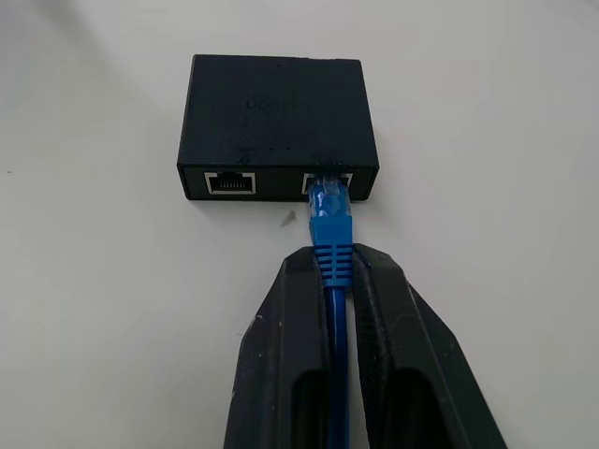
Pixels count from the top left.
**Question:** How much distance separates the camera from the spot at [181, 303] in inches? Roughly is fine.
**Answer:** 4

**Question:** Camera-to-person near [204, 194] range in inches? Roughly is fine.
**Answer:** person not found

**Question:** From the camera, how far is the small black box near [278, 126] in inches? Roughly is fine.
**Answer:** 4

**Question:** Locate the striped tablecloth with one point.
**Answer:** not in this picture

**Question:** closest to cam between the spot at [259, 90] and the spot at [355, 277]?
**Answer:** spot at [355, 277]

